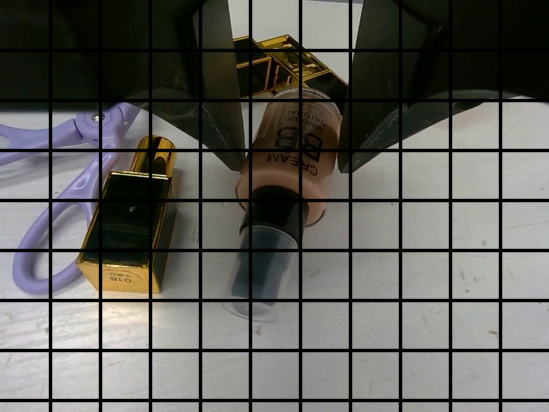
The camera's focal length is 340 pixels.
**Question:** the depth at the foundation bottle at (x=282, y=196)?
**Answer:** 11.9 cm

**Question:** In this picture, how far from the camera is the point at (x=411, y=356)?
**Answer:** 12.4 cm

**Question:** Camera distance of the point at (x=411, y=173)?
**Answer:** 17.8 cm

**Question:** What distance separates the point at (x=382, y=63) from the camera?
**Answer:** 8.8 cm

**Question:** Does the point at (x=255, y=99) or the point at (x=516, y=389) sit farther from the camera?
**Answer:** the point at (x=255, y=99)

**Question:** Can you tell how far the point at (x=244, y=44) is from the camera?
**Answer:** 18.1 cm

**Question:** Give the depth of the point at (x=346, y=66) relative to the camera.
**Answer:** 22.5 cm

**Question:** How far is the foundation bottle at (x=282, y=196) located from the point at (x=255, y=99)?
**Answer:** 9.1 cm

